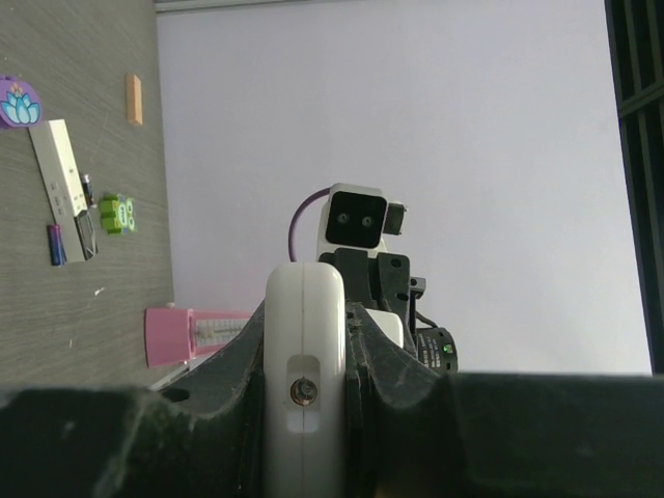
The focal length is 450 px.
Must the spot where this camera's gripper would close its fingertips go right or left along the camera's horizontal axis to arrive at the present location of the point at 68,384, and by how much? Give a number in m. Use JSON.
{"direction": "left", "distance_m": 0.278}

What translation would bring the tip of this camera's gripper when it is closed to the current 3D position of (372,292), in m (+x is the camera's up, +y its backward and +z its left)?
(-0.009, -0.138, -0.032)

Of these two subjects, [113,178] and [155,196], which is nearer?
[113,178]

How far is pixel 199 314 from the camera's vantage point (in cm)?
72.2

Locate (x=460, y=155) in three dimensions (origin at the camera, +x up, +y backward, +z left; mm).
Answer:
(189, -909, -258)

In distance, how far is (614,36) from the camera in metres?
2.590

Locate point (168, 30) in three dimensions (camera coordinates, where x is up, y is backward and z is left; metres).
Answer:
(0.446, -0.903, 0.335)

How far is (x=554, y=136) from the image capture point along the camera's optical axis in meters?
0.914

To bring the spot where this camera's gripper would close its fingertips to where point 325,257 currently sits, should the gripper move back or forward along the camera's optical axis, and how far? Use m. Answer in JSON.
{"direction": "forward", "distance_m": 0.159}

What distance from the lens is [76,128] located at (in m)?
0.535

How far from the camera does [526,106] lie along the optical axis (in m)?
0.916

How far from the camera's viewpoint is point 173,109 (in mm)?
890

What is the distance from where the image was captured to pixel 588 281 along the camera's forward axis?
900 mm

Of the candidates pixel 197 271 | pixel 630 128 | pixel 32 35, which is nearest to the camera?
pixel 32 35

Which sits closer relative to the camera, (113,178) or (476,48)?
(113,178)

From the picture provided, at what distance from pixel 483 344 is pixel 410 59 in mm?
595

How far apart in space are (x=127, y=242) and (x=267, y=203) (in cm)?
30.3

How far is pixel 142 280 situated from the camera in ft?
2.299

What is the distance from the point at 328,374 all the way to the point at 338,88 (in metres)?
0.893

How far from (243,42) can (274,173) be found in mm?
281

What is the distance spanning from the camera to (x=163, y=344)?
0.690 m

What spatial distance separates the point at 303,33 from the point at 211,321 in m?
0.607

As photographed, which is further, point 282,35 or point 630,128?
point 630,128

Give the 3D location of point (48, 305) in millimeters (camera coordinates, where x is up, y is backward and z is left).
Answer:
(-58, -450, 292)

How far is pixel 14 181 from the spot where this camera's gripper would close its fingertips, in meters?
0.405

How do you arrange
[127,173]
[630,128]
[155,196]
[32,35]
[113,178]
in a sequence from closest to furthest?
[32,35], [113,178], [127,173], [155,196], [630,128]

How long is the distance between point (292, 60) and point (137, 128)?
352 millimetres
